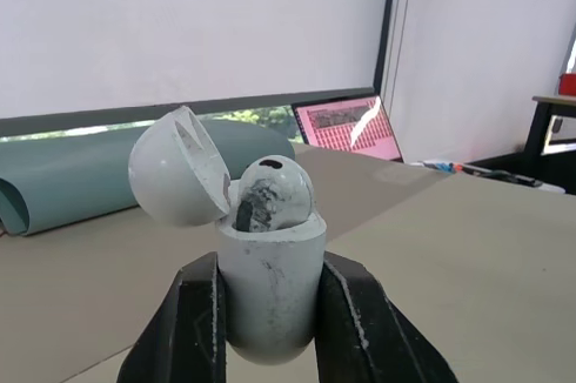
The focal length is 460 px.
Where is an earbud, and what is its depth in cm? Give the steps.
Position in the image: (274, 196)
Edge pixels: (239, 193), (313, 193)
Apparent size = 313 − 239 = 74 px
Actual size ≈ 1.3 cm
Depth = focal length × actual size / apparent size = 460 × 1.3 / 74 = 8.1 cm
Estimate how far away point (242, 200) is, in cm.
8.3
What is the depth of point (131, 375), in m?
0.066
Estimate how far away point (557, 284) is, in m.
0.329
